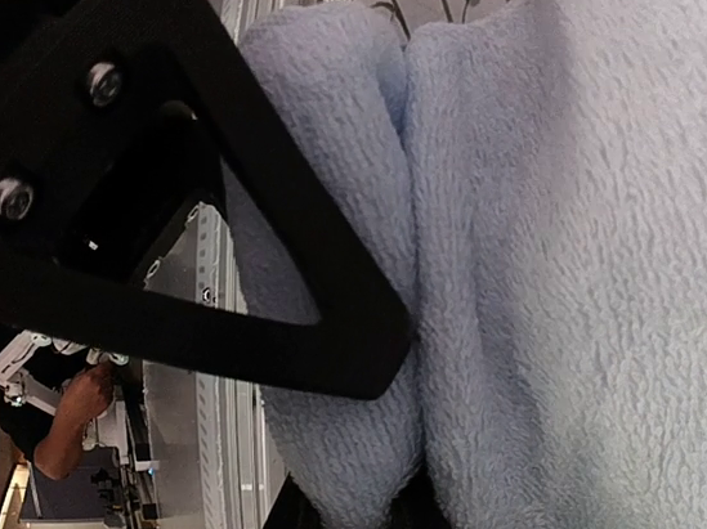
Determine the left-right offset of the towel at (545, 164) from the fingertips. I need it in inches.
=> right: 1.2 inches
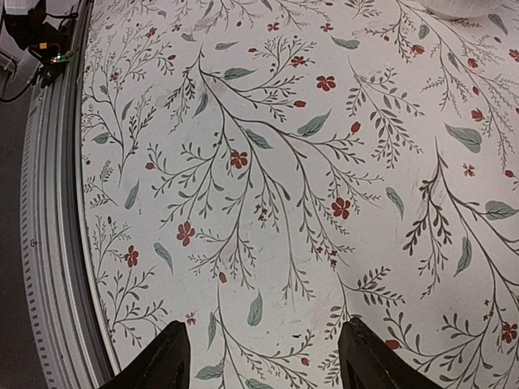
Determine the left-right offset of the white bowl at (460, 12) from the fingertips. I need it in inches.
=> right: 6.7 inches
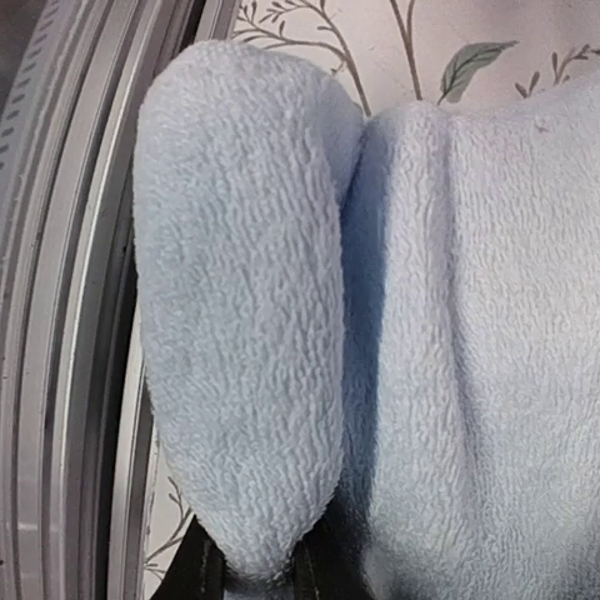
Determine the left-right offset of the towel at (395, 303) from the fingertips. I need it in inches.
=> right: 1.0 inches
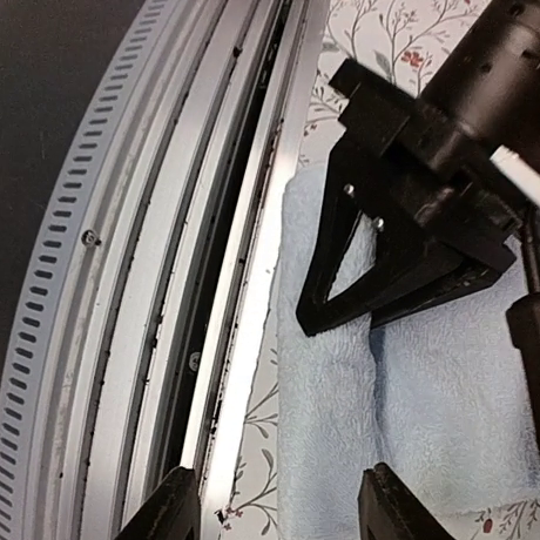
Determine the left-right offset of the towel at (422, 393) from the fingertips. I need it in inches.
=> right: 2.7 inches
